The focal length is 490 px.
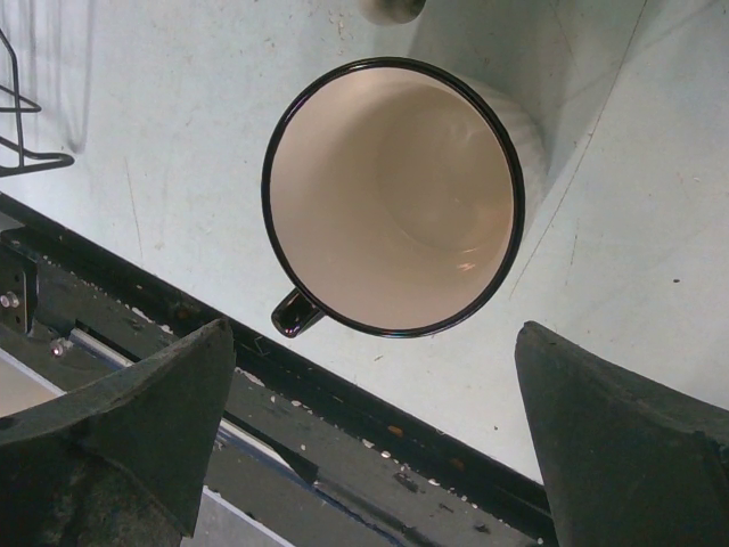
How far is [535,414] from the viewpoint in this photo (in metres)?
0.130

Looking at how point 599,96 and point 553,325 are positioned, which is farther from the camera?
point 553,325

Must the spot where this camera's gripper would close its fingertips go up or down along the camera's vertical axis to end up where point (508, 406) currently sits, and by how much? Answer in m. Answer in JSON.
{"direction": "down", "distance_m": 0.055}

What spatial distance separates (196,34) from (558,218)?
218 mm

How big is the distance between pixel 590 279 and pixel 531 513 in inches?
5.81

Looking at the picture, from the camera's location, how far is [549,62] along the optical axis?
0.679 ft

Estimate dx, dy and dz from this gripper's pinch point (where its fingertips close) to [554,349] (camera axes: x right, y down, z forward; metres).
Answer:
(0.043, 0.001, -0.033)

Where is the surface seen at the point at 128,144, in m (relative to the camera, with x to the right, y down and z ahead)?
(-0.152, -0.083, 0.319)

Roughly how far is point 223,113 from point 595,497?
0.264 meters

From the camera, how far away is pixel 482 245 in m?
0.238

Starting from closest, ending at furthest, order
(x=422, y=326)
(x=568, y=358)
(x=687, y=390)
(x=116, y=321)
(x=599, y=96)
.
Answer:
(x=568, y=358), (x=422, y=326), (x=599, y=96), (x=687, y=390), (x=116, y=321)

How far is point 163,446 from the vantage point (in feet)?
0.330

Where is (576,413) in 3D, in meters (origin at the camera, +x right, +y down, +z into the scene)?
(0.045, 0.030, 0.103)

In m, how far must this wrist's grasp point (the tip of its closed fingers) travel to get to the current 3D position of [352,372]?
0.157

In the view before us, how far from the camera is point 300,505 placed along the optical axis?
0.346m

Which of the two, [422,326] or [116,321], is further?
[116,321]

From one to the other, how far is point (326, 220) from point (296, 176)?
24 mm

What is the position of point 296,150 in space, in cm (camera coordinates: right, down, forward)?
(-2.3, -4.2, 16.9)

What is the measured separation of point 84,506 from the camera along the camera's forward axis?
0.243ft

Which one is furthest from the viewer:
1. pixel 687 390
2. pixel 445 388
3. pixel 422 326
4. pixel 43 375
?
pixel 43 375

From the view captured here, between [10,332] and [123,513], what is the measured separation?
0.435 m

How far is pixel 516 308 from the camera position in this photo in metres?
0.245

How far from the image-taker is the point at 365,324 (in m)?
0.171

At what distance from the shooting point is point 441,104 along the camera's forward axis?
22.8cm

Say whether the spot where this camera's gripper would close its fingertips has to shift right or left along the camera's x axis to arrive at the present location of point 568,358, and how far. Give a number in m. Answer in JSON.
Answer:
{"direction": "right", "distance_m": 0.043}

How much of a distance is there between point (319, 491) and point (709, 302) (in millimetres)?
260

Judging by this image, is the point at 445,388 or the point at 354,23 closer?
the point at 354,23
